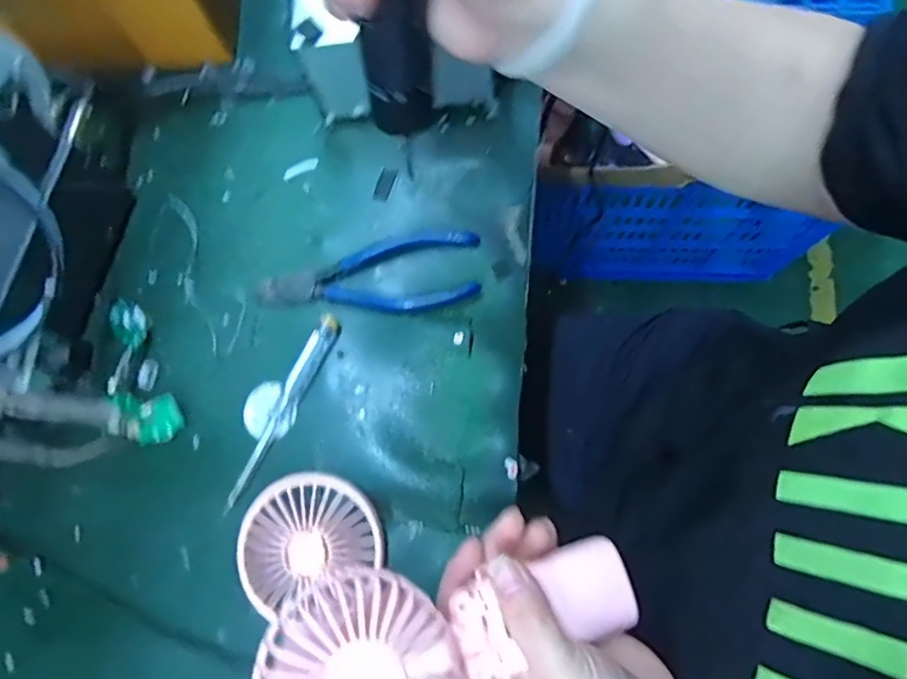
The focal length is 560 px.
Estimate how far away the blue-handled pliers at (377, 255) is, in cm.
38.1
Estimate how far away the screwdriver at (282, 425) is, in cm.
36.5
